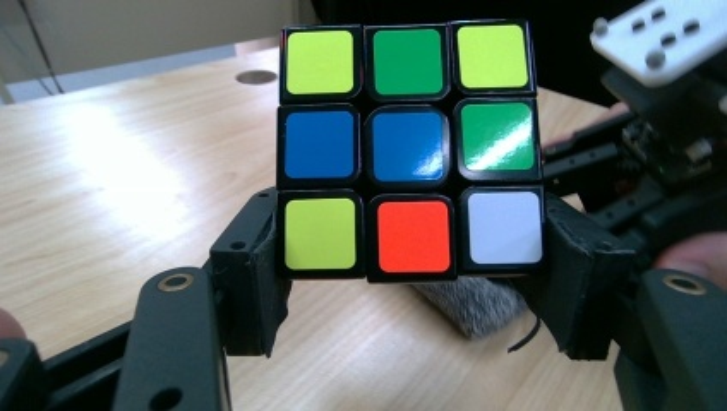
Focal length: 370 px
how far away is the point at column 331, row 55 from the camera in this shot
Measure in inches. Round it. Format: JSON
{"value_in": 3}

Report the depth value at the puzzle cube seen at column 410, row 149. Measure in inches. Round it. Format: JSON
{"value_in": 3}

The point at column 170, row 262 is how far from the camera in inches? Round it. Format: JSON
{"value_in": 8}

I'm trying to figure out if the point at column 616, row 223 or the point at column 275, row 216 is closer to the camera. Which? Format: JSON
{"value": "point at column 275, row 216"}

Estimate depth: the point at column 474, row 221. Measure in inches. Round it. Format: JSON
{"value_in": 3}

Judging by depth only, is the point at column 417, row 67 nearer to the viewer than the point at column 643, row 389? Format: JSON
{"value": false}

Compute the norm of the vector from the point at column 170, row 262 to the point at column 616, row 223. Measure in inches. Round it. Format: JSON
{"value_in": 9}

